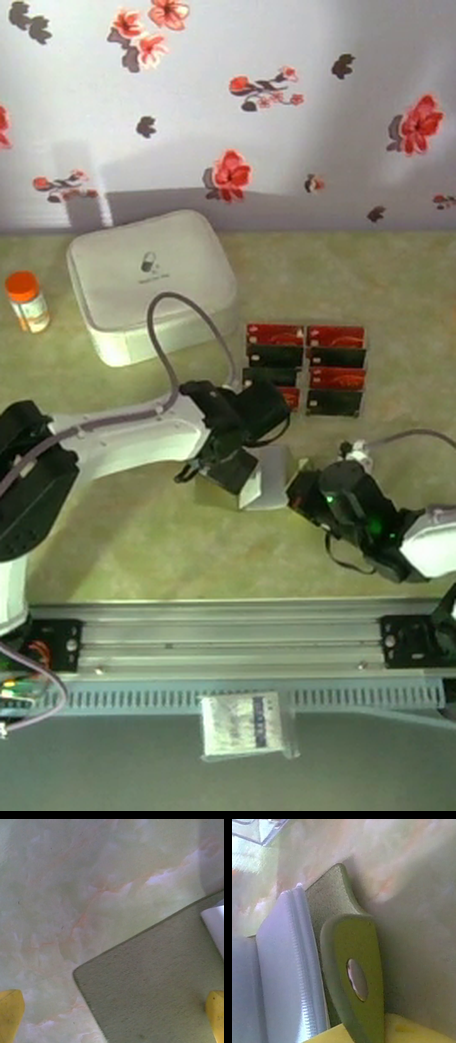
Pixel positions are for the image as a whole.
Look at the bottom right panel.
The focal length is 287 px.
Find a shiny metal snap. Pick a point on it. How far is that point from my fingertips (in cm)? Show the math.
Where the fingertips would meet: at (378, 1030), depth ≈ 9.3 cm
Shiny metal snap: at (357, 978), depth ≈ 7.2 cm
Forward = object depth - fingertip depth = 7.2 - 9.3 = -2.1 cm
Right of the fingertips ≈ -0.6 cm
Down from the fingertips ≈ -2.1 cm
Distance = √(forward² + right² + down²) = √((-2.1)² + (-0.6)² + (-2.1)²) = 3.0 cm
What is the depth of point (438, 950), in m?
0.09
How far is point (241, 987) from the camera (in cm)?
12.1
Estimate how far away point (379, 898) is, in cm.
10.6
